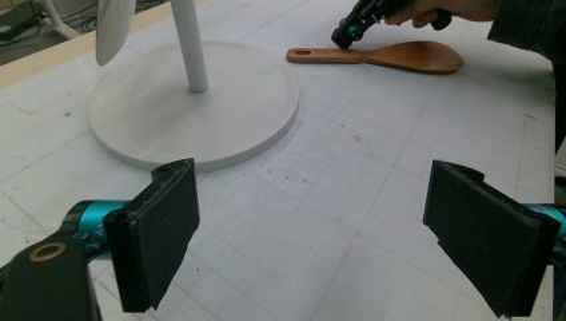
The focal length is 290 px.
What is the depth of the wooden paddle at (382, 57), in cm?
37.1
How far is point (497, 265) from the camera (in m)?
0.070
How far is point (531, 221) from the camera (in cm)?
6.2
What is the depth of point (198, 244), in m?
0.199
